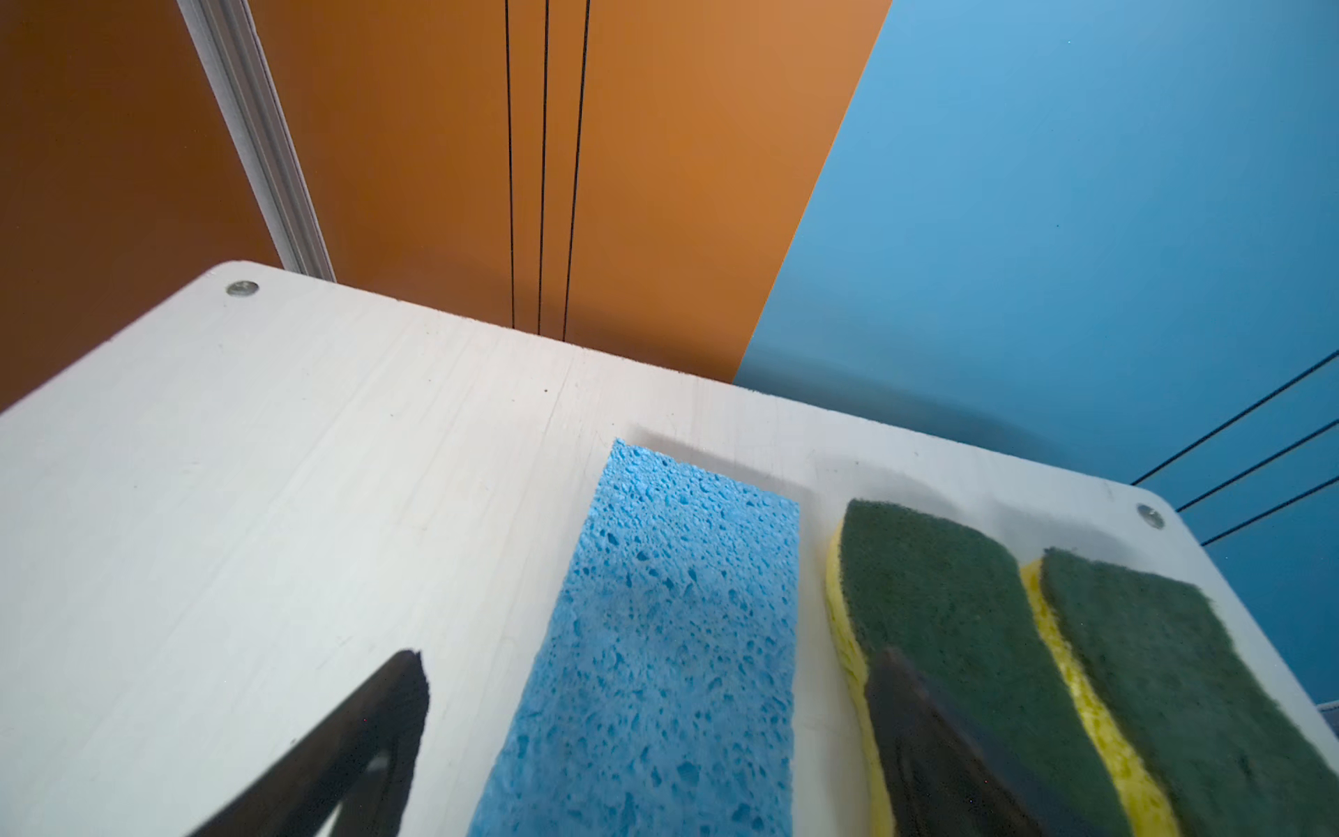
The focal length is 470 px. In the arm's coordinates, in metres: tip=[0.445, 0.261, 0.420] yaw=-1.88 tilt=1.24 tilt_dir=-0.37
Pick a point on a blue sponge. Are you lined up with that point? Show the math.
Blue sponge: pixel (648, 739)
Where the gripper would land if it went straight down: (618, 726)
Error right in the picture ≈ 0.008 m
Error up in the picture ≈ -0.003 m
Picture right, in the arm's axes = (cos(yaw), sin(yaw)) = (cos(-1.88), sin(-1.88)) = (-0.304, -0.953)
Picture up, in the arm's axes = (-sin(yaw), cos(yaw)) = (0.953, -0.304)
Move = error right × picture right + error up × picture up = 0.008 × (-0.304, -0.953) + (-0.003) × (0.953, -0.304) = (-0.005, -0.007) m
Target = tip + move = (0.445, 0.261) + (-0.005, -0.007) = (0.440, 0.254) m
Length of the move = √((-0.005)² + (-0.007)²) = 0.009 m
Lined up (within 0.02 m)? 0.009 < 0.02, so yes
